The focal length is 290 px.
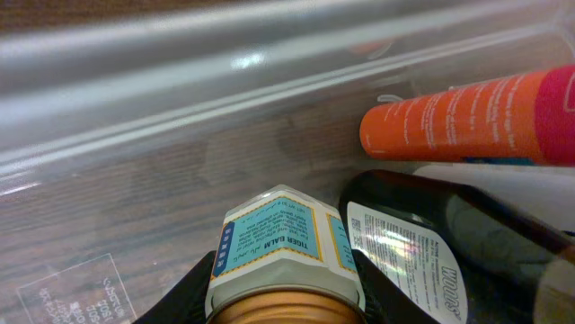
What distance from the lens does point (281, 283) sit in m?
0.066

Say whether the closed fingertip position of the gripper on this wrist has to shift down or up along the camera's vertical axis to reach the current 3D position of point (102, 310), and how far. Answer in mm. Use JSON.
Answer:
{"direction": "down", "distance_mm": 23}

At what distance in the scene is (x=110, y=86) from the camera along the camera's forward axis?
109 mm

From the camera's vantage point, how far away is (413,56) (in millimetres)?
162

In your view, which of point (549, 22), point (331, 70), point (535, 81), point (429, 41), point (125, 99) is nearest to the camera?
point (535, 81)

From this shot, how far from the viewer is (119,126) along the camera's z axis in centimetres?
11.1

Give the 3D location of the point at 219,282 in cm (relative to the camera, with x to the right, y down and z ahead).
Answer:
(-1.7, 2.9, 7.1)

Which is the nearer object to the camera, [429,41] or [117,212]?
[117,212]

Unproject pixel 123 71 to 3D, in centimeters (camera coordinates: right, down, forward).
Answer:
(-6.3, -3.5, 11.1)

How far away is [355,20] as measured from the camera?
5.79 inches

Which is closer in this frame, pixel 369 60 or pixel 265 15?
pixel 265 15

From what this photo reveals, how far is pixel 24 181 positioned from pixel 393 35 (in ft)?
0.574

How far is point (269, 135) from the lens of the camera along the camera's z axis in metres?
0.134

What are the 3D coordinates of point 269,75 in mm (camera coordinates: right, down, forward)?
(-8, -40, 132)

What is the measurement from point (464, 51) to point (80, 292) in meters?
0.230

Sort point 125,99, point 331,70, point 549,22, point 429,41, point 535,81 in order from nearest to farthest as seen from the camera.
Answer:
point 535,81 → point 125,99 → point 331,70 → point 429,41 → point 549,22

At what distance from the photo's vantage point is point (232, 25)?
125 millimetres

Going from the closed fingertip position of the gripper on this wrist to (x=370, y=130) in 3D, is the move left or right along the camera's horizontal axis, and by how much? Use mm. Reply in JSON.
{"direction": "right", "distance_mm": 41}

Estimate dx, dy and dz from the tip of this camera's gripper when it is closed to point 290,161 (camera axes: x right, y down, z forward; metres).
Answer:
(0.002, -0.034, 0.043)

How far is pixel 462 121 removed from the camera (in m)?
0.099

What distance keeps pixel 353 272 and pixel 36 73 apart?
0.124m

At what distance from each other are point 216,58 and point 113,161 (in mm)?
58

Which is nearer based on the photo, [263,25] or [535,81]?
[535,81]

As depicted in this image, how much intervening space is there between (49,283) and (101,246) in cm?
2.0

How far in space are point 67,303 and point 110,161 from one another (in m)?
0.055

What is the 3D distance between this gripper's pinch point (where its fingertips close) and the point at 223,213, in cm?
4.4

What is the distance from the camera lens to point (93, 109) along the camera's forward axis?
10.8cm
